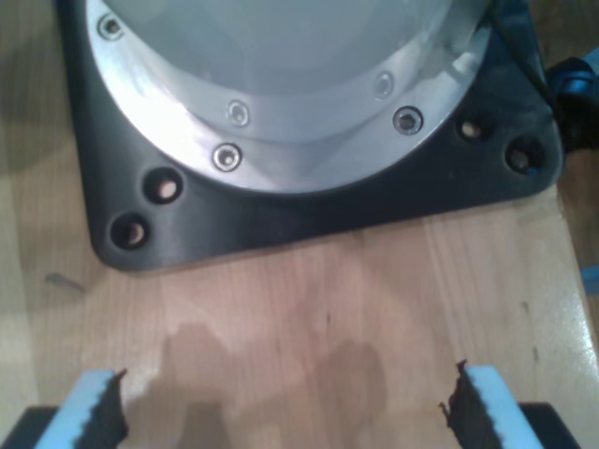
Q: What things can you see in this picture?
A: Wooden table, black base plate, round metal base, bolts, gripper fingers, cable
Q: Give me the depth of the spot at pixel 71,184. Use mm.
A: 182
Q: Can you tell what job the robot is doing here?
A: No clear task; gripper over a table
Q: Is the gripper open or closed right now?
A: The gripper is open, with its two fingers wide apart.
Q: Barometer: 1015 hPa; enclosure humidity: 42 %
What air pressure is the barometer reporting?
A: The barometer is reporting 1015 hPa.
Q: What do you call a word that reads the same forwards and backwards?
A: A word that reads the same in both directions is called a palindrome.
